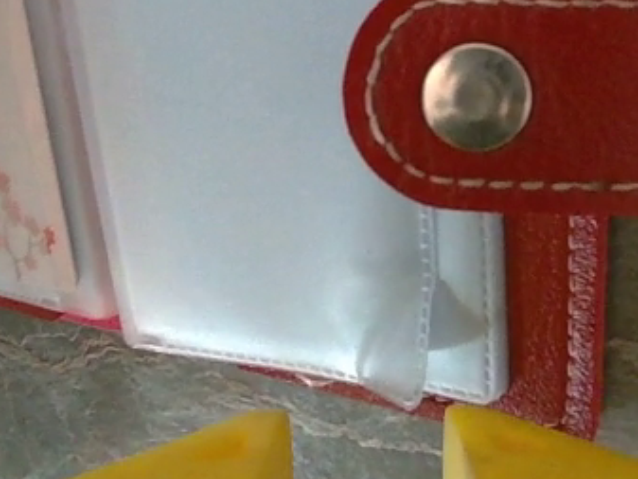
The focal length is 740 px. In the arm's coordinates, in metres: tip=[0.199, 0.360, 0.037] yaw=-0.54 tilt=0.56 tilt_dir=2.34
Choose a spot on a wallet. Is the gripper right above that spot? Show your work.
Wallet: at (247, 52)
Going straight down, the gripper lands at: (398, 401)
Offset right in the picture ≈ -0.023 m
Offset up in the picture ≈ 0.046 m
Picture right, in the arm's axes = (cos(yaw), sin(yaw)) = (cos(-0.54), sin(-0.54)) = (0.858, -0.514)
Picture up, in the arm's axes = (-sin(yaw), cos(yaw)) = (0.514, 0.858)
Move = offset right × picture right + offset up × picture up = -0.023 × (0.858, -0.514) + 0.046 × (0.514, 0.858) = (0.004, 0.051) m
Goal = tip + move = (0.199, 0.360) + (0.004, 0.051) = (0.203, 0.411) m
Length of the move = √(0.004² + 0.051²) = 0.051 m
Lined up (within 0.02 m)? 0.051 ≥ 0.02, so no
